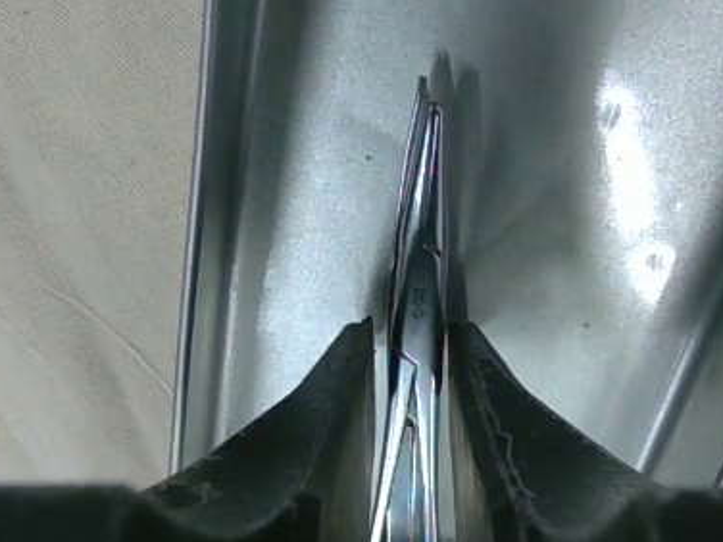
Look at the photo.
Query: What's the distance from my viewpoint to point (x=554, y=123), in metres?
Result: It's 0.131 m away.
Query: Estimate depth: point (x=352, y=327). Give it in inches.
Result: The camera is 5.5 in from point (x=352, y=327).
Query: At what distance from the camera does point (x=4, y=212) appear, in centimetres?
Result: About 15.4 cm from the camera.
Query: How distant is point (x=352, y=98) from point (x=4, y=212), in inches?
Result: Somewhere around 2.7 in.
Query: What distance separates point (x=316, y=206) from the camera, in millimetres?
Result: Its depth is about 145 mm.
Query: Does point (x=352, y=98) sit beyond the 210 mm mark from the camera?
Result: no
